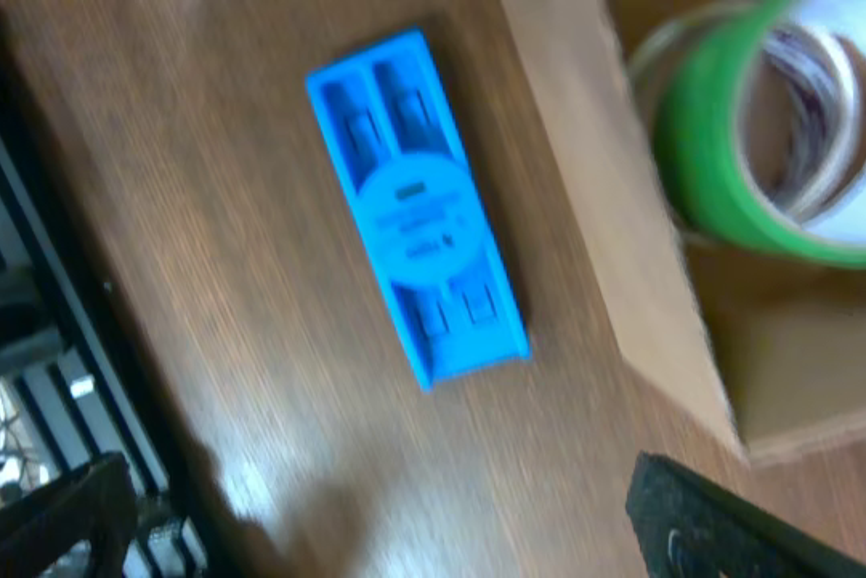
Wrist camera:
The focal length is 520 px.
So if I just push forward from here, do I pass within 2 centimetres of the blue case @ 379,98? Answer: no
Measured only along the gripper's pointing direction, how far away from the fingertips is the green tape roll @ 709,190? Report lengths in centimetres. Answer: 9.2
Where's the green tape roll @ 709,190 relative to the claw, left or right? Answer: right
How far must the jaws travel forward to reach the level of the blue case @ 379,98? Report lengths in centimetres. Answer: 15.8
